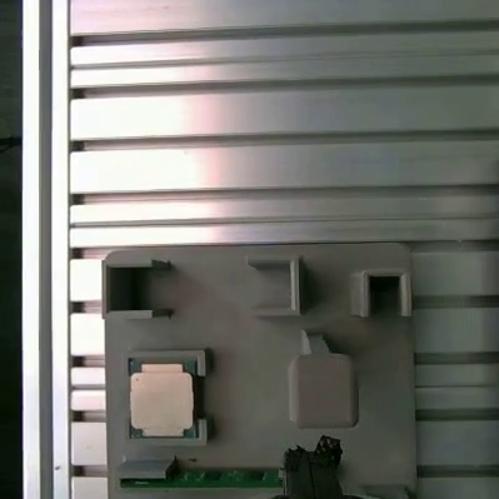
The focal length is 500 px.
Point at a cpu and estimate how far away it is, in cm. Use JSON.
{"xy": [163, 399], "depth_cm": 33.6}
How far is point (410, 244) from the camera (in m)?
0.354
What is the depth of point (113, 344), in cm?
35.5
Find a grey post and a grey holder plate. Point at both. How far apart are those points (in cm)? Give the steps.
Grey post: at (323, 389), depth ≈ 20.8 cm
Grey holder plate: at (255, 333), depth ≈ 35.0 cm
Gap in the image plane ≈ 3.5 cm
Depth gap = 35.0 − 20.8 = 14.2 cm
Total distance = √(gap in the image plane² + depth gap²) = √(3.5² + 14.2²) = 14.6 cm
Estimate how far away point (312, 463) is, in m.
0.153
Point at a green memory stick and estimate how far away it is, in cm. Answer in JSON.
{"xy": [223, 478], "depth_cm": 33.3}
